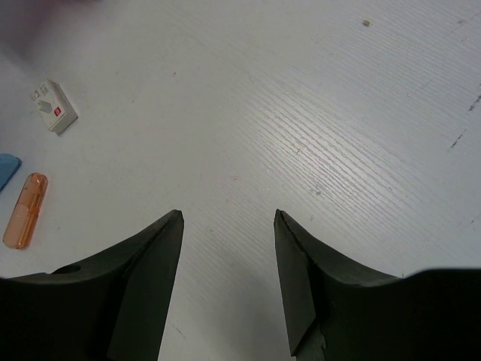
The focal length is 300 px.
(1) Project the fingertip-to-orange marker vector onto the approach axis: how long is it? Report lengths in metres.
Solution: 0.086 m
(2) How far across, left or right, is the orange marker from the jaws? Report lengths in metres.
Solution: left: 0.233 m
